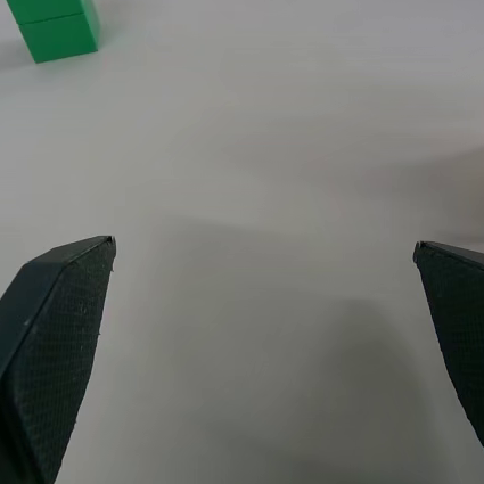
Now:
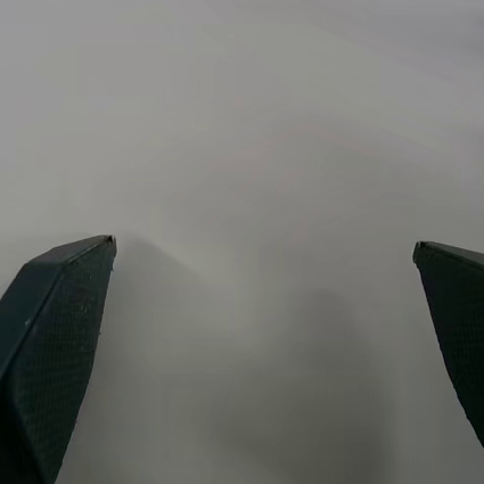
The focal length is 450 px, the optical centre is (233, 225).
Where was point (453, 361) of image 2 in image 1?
on the gripper
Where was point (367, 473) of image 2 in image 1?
out of view
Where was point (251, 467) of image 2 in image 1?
out of view
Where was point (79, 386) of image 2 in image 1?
on the gripper
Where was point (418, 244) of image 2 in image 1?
on the gripper
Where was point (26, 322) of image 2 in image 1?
on the gripper
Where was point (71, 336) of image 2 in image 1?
on the gripper
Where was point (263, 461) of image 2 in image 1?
out of view
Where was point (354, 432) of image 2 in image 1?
out of view
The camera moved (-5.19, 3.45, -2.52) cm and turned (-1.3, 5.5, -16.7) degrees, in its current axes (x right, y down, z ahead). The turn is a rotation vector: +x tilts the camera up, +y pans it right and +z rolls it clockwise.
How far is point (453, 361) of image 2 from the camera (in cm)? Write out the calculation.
In image 1: it moves with the camera, so can't triangulate
Depth ≈ 8.3 cm
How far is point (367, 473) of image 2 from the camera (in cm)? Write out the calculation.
In image 1: out of view, so can't triangulate
Depth ≈ 8.5 cm
